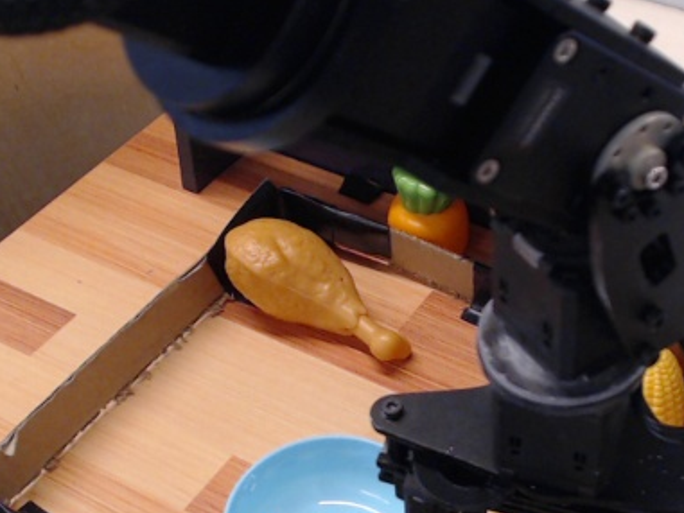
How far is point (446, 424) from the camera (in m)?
0.289
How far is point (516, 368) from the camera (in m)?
0.241
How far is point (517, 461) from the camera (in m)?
0.270
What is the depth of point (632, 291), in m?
0.209
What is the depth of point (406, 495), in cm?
29.4
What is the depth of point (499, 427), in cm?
26.2
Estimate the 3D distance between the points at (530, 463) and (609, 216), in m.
0.094
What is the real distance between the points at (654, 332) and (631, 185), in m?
0.045
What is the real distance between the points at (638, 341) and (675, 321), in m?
0.010
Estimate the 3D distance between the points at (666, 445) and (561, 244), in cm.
8.5
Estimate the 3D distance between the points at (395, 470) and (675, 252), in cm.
12.1
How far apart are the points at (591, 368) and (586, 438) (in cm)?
2.5
